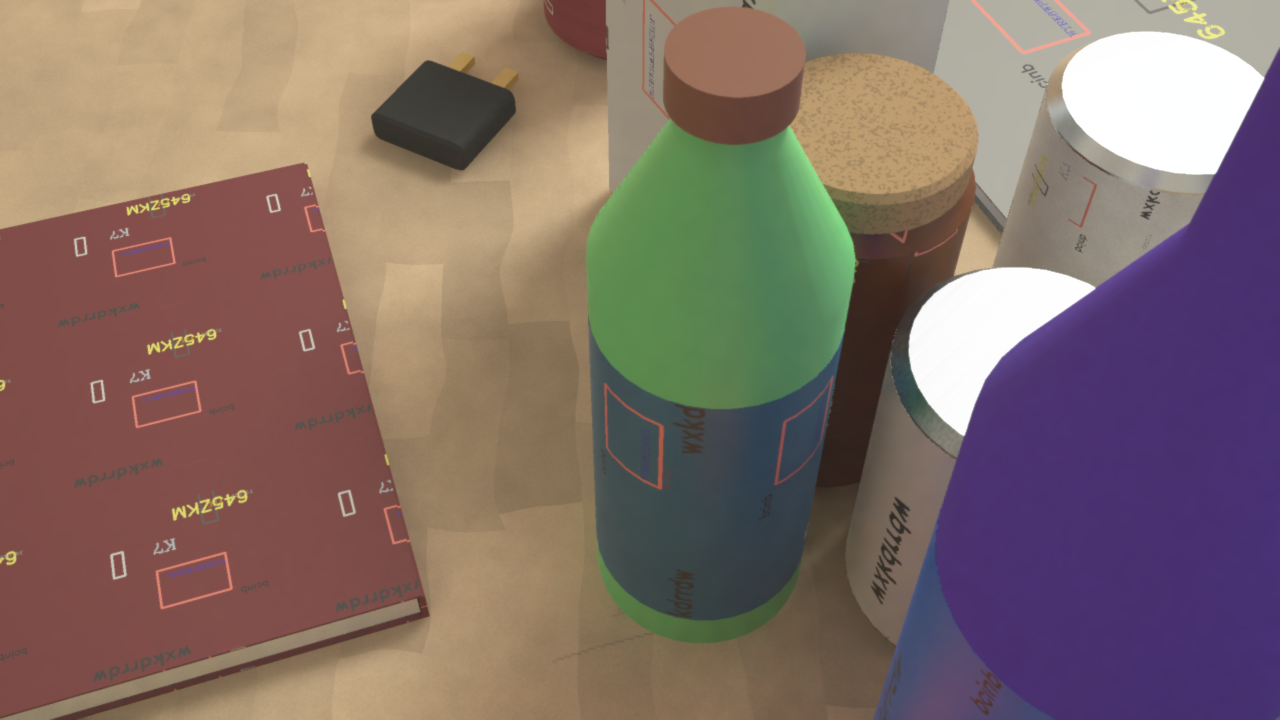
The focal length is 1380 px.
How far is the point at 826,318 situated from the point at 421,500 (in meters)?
0.189

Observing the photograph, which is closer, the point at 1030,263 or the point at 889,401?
the point at 889,401

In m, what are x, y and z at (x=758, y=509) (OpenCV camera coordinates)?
(0.032, 0.041, 0.375)

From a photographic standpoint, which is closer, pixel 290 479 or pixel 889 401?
pixel 889 401

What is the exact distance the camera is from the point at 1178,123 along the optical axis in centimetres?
41.9

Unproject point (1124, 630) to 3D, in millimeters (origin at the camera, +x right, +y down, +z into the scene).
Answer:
(79, 44, 227)

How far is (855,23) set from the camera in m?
0.407

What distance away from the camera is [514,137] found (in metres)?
0.576

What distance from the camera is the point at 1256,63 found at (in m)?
0.594

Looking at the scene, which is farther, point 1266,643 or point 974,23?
point 974,23

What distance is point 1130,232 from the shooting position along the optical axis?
0.422 metres

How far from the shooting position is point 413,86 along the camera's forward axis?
574 mm

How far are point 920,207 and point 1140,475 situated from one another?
16.0cm

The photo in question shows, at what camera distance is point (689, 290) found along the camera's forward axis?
31.5 centimetres

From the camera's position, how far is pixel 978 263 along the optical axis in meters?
0.532

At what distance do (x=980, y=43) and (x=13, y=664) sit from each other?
1.466 ft

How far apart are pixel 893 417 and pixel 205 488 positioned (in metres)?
0.226
